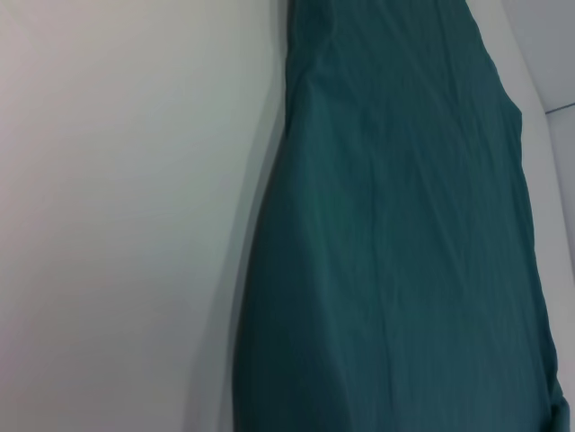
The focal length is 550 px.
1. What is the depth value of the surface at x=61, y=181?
The surface at x=61, y=181 is at a depth of 0.146m.
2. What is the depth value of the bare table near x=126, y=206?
The bare table near x=126, y=206 is at a depth of 0.162m.
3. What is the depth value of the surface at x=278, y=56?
The surface at x=278, y=56 is at a depth of 0.262m.
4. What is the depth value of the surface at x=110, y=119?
The surface at x=110, y=119 is at a depth of 0.165m.
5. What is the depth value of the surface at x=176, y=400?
The surface at x=176, y=400 is at a depth of 0.161m.
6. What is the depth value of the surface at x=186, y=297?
The surface at x=186, y=297 is at a depth of 0.174m.
